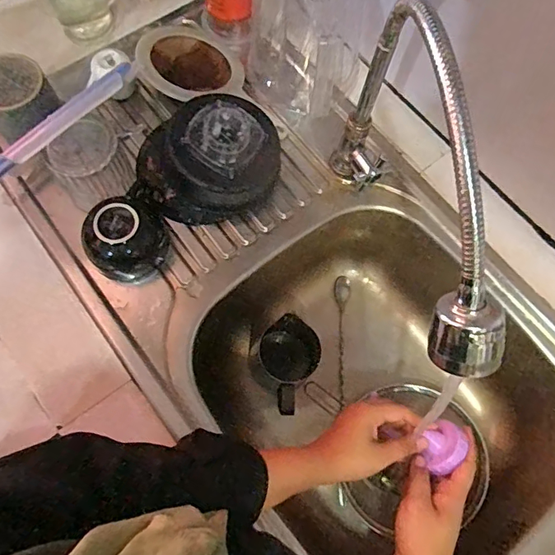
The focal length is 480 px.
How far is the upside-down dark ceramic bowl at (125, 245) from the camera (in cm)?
54.1
